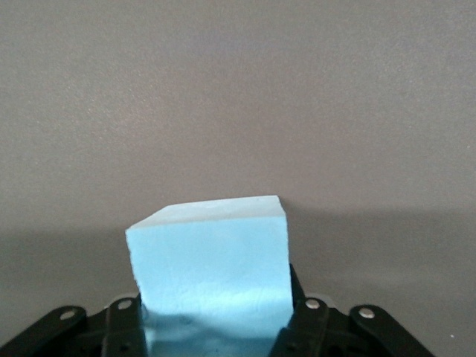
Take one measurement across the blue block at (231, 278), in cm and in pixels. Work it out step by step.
Real span ≈ 6.0 cm
Edge pixels: (137, 286), (289, 274)
Apparent span = √((289 - 137)² + (286 - 274)²) = 152 px
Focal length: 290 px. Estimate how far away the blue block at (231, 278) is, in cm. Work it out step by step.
Distance from the camera = focal length · real span / apparent span = 290 · 6.0 / 152 = 11.4 cm
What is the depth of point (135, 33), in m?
0.155
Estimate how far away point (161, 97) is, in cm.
15.6
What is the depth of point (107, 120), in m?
0.157
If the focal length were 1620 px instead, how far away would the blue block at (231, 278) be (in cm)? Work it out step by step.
Distance from the camera = focal length · real span / apparent span = 1620 · 6.0 / 152 = 63.9 cm
